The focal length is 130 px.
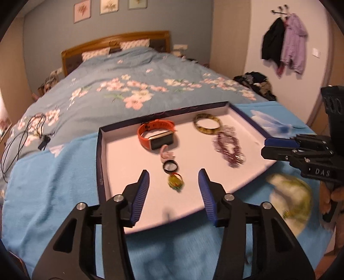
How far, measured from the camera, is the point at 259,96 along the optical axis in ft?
2.190

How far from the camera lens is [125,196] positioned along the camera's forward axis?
3.13 inches

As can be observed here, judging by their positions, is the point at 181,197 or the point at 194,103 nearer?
the point at 181,197

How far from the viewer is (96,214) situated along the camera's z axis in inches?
2.48

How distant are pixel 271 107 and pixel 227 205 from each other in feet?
1.517

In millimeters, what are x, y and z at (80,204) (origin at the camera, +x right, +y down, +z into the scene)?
(-60, 42, 62)

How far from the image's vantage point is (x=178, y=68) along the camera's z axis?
1.026 m

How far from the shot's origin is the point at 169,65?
1121mm

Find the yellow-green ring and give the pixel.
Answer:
(176, 183)

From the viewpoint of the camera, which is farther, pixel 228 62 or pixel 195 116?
pixel 228 62

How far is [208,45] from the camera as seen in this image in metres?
2.029

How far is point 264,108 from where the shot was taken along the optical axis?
359mm

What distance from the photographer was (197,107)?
0.276 metres

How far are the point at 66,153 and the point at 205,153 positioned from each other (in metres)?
0.259

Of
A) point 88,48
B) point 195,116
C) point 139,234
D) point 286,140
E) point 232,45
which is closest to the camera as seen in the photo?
point 139,234

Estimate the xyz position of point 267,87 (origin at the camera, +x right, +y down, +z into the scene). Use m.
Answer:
(1.158, -0.635, 1.235)

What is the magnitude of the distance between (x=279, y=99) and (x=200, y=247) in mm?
1785

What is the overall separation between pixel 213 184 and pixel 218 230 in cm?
8.3
